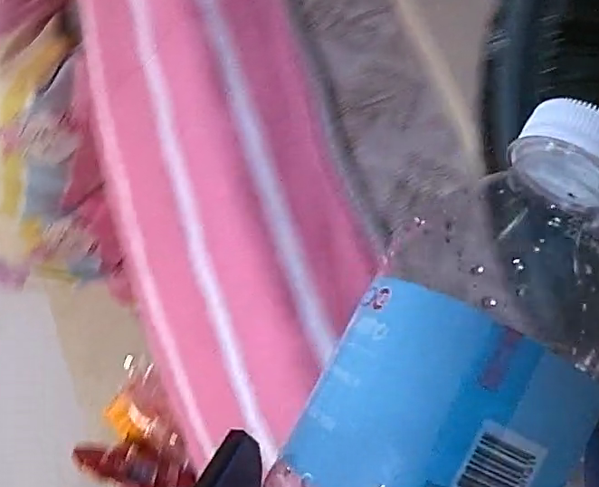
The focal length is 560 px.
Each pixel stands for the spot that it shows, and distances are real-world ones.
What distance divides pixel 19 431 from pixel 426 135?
215.4 centimetres

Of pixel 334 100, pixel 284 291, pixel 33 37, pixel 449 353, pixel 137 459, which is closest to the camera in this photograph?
pixel 449 353

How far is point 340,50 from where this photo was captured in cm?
39.7

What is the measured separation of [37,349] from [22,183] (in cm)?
156.5

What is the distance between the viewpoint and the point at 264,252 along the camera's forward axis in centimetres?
35.5

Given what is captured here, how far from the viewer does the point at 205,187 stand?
377mm

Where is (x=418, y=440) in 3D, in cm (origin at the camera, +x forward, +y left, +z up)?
(10.1, -2.2, -3.8)

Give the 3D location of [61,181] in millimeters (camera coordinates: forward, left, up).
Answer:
(767, 355, 95)

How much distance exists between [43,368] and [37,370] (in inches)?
1.19

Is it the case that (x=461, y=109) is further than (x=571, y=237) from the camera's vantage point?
Yes

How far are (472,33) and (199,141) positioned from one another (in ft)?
0.73

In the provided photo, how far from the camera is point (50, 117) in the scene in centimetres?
63.7

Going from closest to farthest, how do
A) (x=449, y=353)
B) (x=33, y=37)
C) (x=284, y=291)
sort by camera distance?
(x=449, y=353)
(x=284, y=291)
(x=33, y=37)

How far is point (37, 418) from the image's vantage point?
1.98m

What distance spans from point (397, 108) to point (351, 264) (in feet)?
0.41

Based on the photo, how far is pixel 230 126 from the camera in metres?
0.38

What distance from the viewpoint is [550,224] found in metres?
0.12

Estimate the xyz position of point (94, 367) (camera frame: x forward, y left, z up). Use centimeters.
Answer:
(207.0, 82.8, -45.9)

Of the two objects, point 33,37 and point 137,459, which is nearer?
point 137,459

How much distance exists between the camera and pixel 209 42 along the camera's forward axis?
407 mm

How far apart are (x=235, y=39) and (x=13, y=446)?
211.4cm

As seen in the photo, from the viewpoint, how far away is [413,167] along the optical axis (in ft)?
1.22
